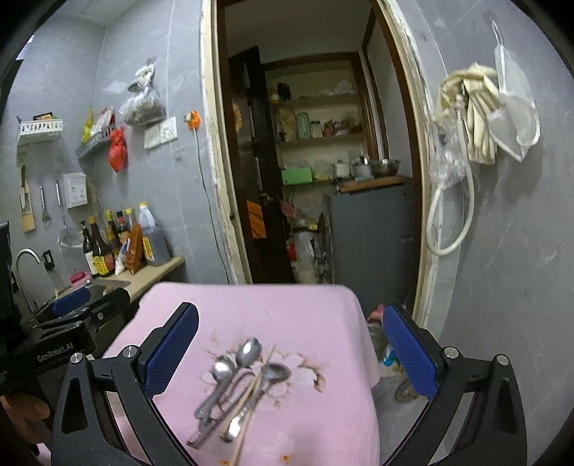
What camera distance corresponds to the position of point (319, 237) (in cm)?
178.4

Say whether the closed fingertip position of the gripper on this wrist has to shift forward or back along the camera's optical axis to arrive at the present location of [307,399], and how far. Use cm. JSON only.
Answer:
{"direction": "forward", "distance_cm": 10.0}

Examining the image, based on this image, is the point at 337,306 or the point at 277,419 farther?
the point at 337,306

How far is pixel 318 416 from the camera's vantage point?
201 millimetres

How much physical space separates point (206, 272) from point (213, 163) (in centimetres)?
41.8

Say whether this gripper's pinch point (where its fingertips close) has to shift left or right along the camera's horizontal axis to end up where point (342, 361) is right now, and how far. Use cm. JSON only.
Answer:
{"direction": "right", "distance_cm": 7.8}

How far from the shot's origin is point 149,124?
65.6 centimetres

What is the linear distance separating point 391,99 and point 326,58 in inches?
33.70

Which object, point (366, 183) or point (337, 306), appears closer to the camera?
point (337, 306)

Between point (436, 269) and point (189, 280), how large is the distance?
977 mm

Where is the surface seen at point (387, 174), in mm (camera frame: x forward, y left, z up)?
(1073, -536, 370)

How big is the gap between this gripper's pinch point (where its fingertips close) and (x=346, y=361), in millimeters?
219

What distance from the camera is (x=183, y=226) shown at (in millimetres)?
785

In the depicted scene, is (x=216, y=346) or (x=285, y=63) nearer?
(x=216, y=346)

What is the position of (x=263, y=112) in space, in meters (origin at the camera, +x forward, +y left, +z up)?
(1.392, 0.180, 0.943)

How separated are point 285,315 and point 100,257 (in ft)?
2.699

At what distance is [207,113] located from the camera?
2.100ft

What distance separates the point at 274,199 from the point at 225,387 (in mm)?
1392

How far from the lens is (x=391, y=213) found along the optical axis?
1.010 m

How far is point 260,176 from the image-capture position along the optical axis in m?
1.537

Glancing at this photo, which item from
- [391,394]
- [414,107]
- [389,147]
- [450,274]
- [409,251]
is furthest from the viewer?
[389,147]

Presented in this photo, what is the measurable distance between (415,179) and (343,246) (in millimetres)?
502

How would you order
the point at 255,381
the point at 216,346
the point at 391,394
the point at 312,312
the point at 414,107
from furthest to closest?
the point at 391,394, the point at 414,107, the point at 312,312, the point at 216,346, the point at 255,381

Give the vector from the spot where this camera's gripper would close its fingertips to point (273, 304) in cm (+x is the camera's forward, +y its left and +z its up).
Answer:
(31.1, 3.2, -9.1)

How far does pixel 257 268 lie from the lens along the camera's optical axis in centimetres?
94.6

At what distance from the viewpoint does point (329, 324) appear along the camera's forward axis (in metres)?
0.364

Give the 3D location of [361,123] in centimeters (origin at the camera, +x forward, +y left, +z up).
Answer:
(168.8, -64.7, 105.5)
